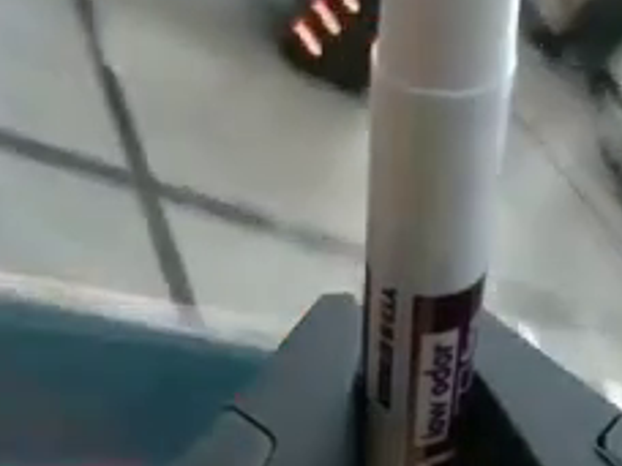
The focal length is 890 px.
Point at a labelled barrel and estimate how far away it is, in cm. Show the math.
Location: (416, 374)
Edge pixels: (367, 281), (481, 292)
Size in pixels = sqrt((481 - 367)^2 + (292 - 281)^2) = 115 px
True size ≈ 1.0 cm
Depth = focal length * true size / size in pixels = 890 * 1.0 / 115 = 7.7 cm
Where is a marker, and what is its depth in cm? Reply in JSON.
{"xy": [435, 104], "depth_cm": 6.8}
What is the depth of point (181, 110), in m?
2.79
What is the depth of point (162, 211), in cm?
235.8
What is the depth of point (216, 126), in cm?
287.2
